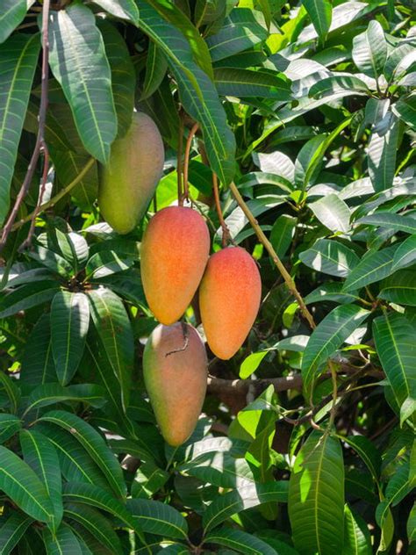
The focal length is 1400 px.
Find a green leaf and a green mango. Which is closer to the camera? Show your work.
Green leaf: pixel (114, 335), depth ~ 166.1 cm
Green mango: pixel (131, 174), depth ~ 139.4 cm
Comparison: 139.4 < 166.1
Answer: green mango
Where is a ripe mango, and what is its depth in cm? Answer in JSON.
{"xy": [175, 378], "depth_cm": 147.0}
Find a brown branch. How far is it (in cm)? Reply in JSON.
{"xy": [274, 255], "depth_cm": 149.2}
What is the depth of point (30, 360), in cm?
174.0
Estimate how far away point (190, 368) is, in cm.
147.8
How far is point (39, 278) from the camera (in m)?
1.781
